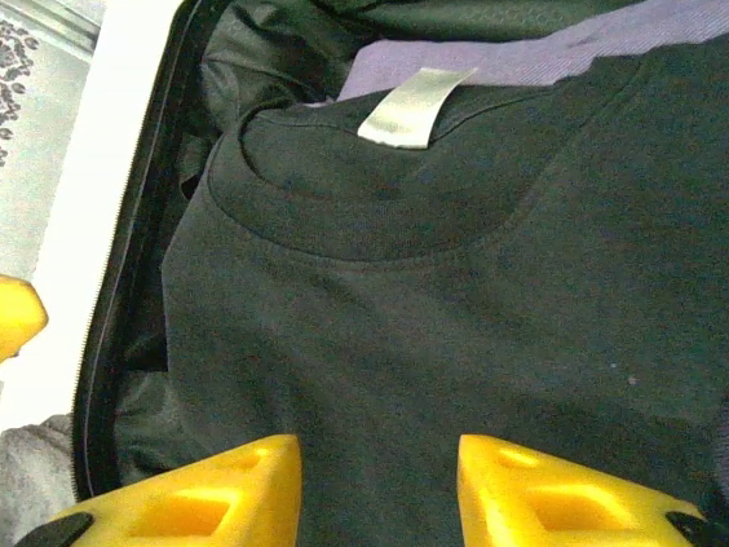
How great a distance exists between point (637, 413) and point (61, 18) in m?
0.76

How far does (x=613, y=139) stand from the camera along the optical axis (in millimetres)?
149

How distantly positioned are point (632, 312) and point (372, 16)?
23.2 centimetres

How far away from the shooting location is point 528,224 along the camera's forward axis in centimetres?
15.3

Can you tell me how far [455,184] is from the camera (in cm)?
17.2

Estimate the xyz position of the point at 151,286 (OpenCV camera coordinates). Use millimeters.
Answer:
(-122, 7, 294)

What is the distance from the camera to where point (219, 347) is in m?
0.20

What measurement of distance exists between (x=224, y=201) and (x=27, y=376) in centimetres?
48.5

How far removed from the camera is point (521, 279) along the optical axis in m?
0.15

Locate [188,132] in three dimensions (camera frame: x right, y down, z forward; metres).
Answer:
(-0.104, -0.083, 0.301)

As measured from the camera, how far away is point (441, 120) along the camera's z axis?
0.19m

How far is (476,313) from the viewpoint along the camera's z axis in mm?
153

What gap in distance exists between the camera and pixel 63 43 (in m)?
0.66

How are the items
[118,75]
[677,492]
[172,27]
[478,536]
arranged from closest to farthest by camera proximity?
[478,536] → [677,492] → [172,27] → [118,75]

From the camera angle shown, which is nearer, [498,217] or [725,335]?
[725,335]

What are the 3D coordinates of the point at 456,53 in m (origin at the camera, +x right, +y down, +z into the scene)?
(0.049, -0.115, 0.264)

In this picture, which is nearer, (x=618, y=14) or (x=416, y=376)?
(x=416, y=376)

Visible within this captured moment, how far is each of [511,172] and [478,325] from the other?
5.1 cm

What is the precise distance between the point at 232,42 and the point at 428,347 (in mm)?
242

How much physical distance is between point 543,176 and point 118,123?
51.7 cm

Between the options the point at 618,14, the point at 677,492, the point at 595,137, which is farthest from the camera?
the point at 618,14

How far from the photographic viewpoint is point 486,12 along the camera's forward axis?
256 mm

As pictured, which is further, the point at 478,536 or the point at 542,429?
the point at 542,429
